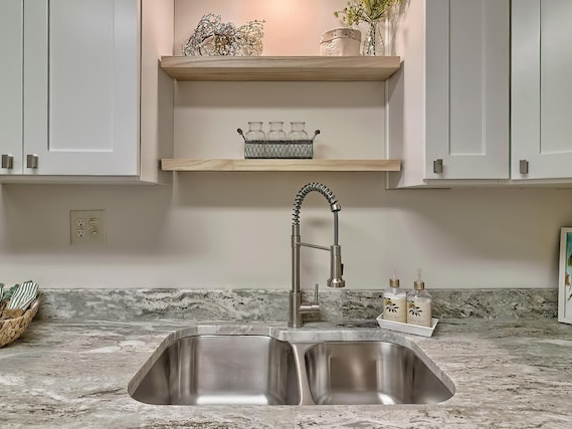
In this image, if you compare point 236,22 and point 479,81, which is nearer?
point 479,81

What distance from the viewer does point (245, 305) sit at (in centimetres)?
148

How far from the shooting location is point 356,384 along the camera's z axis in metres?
1.32

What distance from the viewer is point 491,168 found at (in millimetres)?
1178

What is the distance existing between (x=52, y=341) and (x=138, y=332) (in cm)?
25

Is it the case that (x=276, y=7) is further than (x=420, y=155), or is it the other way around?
(x=276, y=7)

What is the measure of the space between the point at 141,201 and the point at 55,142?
382 mm

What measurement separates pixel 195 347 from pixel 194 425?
2.01 feet

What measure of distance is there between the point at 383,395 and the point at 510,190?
2.89ft

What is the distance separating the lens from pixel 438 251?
150 cm

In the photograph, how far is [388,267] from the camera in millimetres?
1497

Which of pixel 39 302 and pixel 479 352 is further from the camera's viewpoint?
pixel 39 302

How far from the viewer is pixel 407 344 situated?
1269 millimetres

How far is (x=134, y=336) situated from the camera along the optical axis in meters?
1.31

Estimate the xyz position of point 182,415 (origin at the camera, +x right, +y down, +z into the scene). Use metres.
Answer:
(-0.21, 0.42, 0.83)

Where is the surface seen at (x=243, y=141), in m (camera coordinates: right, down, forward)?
(-0.16, -0.27, 1.50)

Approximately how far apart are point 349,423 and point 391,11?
133 centimetres

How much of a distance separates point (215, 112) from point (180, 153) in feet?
0.66

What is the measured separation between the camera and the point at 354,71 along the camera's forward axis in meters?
1.36

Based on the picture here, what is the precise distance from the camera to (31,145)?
1175mm

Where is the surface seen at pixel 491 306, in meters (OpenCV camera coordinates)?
(0.77, 0.35, 1.48)
